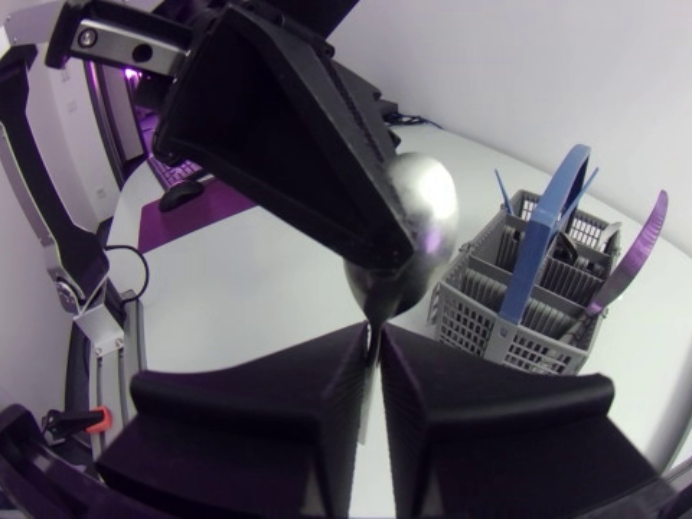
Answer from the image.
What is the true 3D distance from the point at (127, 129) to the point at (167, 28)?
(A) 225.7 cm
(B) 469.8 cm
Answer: B
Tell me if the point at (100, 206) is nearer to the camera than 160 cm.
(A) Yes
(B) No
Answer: B
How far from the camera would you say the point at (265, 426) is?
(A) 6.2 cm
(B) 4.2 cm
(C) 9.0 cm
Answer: B
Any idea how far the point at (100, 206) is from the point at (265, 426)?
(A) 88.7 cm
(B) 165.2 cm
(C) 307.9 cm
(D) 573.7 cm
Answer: C
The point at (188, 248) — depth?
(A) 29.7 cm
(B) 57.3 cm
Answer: B
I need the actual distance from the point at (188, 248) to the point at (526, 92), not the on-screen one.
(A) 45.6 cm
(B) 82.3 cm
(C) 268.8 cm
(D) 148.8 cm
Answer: B
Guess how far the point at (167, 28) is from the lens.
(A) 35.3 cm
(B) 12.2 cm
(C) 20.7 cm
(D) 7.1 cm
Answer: D
